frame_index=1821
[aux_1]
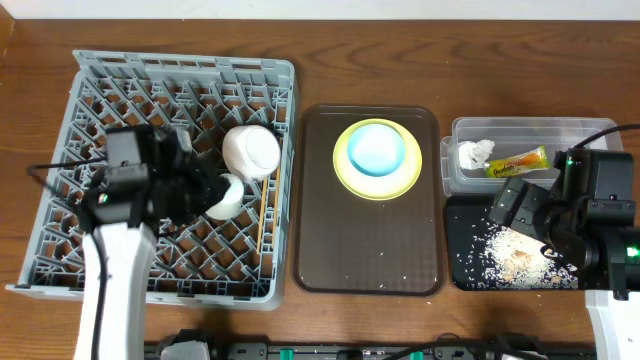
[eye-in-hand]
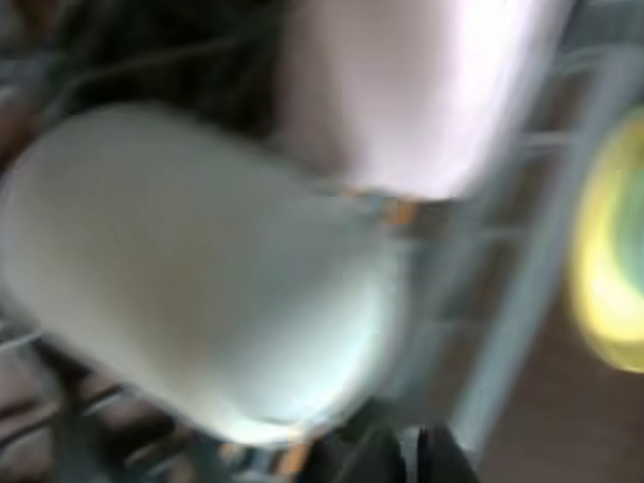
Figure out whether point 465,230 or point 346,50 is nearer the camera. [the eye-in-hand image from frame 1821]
point 346,50

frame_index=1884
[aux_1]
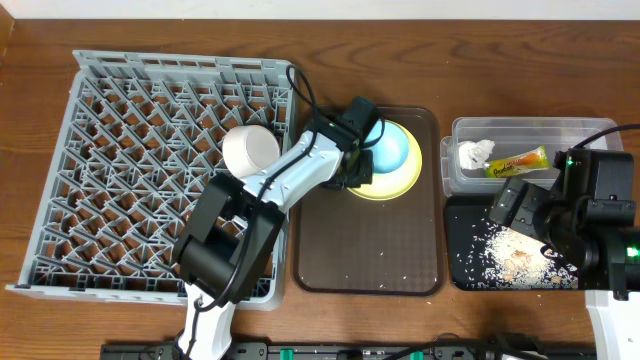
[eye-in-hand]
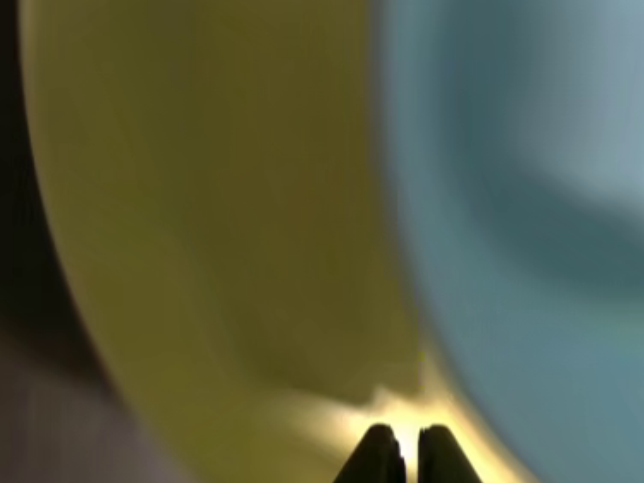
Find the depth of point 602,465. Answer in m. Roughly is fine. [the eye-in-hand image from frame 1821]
0.38

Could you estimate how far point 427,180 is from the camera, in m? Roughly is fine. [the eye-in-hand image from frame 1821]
0.17

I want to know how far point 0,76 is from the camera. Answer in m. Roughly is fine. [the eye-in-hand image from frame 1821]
0.20

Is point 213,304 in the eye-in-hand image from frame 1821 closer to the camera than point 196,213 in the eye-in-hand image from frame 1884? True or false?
false

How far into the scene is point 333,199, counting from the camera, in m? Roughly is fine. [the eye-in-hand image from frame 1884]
0.10

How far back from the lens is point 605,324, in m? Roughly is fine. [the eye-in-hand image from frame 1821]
0.35

